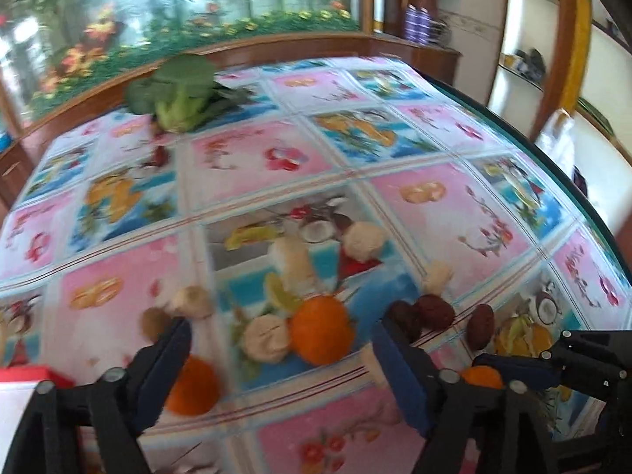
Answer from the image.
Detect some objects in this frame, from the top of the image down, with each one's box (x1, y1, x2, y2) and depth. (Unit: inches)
green leafy vegetable: [125, 53, 252, 133]; 10.8 in
beige mushroom: [343, 221, 387, 263]; 6.5 in
beige mushroom: [423, 260, 454, 296]; 5.6 in
beige mushroom: [170, 285, 214, 319]; 5.8 in
brown nut: [414, 294, 455, 331]; 5.3 in
orange fruit: [289, 295, 355, 366]; 4.7 in
brown nut: [387, 301, 422, 343]; 5.4 in
brown nut: [465, 304, 495, 352]; 4.9 in
brown nut: [140, 307, 171, 344]; 5.5 in
beige mushroom: [240, 314, 290, 364]; 5.3 in
orange fruit: [165, 355, 220, 416]; 4.4 in

